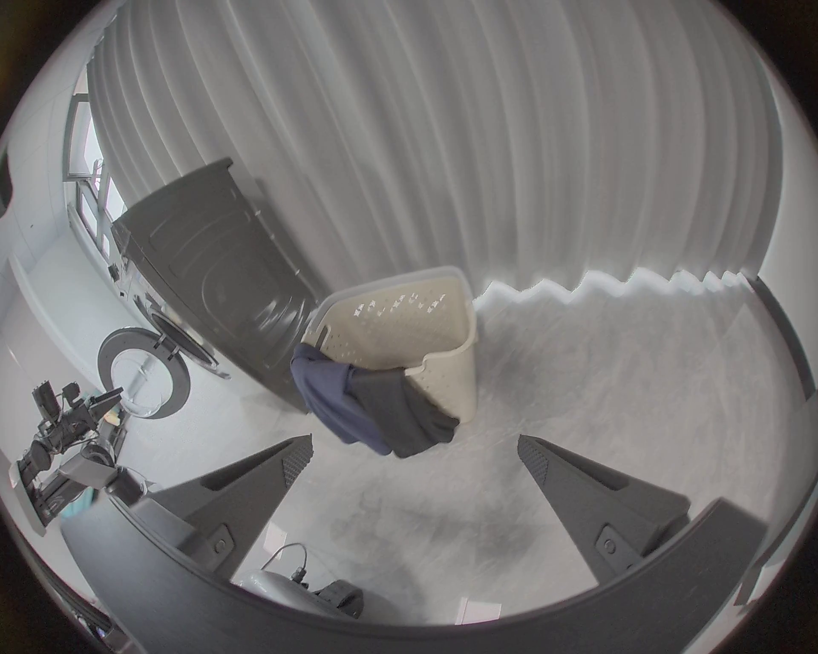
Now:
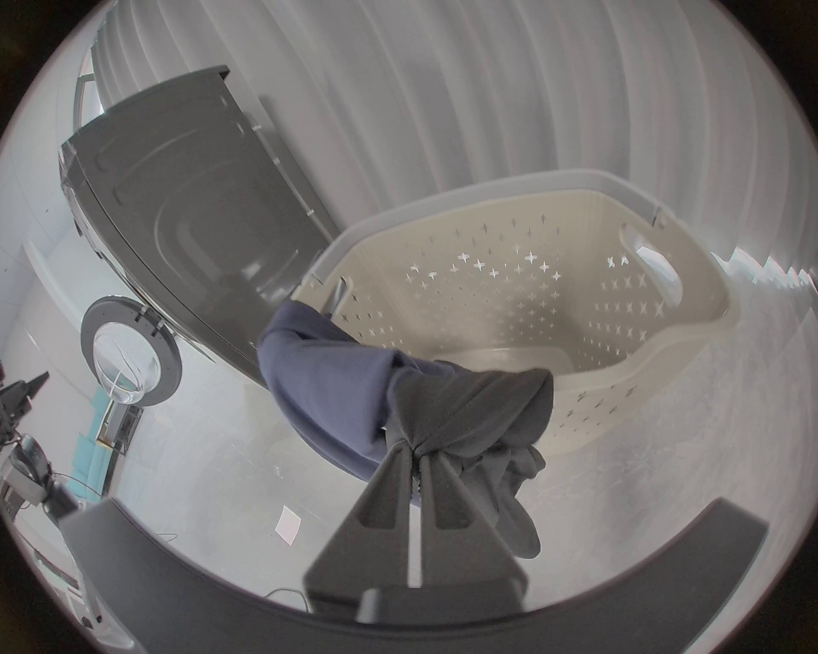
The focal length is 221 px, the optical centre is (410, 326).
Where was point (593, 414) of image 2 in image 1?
[440, 389]
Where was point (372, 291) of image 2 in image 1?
[342, 331]
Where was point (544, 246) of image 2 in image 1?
[435, 304]
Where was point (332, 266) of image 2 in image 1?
[320, 320]
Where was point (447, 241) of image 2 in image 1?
[382, 304]
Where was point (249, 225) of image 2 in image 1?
[260, 286]
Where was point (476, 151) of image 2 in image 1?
[407, 231]
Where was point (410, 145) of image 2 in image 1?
[365, 221]
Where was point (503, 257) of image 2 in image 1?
[414, 311]
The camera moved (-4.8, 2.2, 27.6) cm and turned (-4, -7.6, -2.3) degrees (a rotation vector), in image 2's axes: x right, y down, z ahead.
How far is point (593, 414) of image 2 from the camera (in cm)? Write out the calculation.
Same point in image 1: (440, 389)
Lens distortion: too large to triangulate
Estimated depth ≈ 15.1 cm
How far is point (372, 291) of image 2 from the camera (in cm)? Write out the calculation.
Same point in image 1: (342, 331)
Lens distortion: small
Without the rotation = (342, 331) rotated by (4, 7.6, 2.3) degrees = (373, 314)
Parallax in y = 314 - 291 = 23 px
Pixels from centre = 314 - 326 = -12 px
Depth = (focal length * move down - pixels from centre * move ahead) / parallax = (221 * 2.2 - (-12) * 27.6) / 23 = (486.2 - (-331.2)) / 23 = 817.4 / 23 = 35.5 cm
